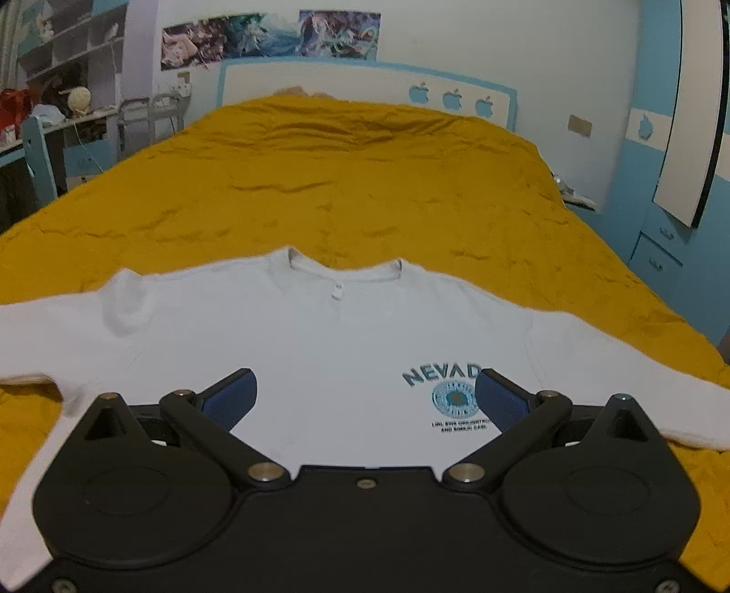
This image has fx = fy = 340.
The spot at pixel (647, 342) is less than 0.2 meters from camera, true? Return a boolean.
Answer:
False
Need depth of the spot at pixel (320, 66) from the camera. Roughly is fine. Reply in plain English.
Answer:
Roughly 1.39 meters from the viewpoint.
Does this frame include the white long-sleeved shirt? Return a boolean.
Answer:
True
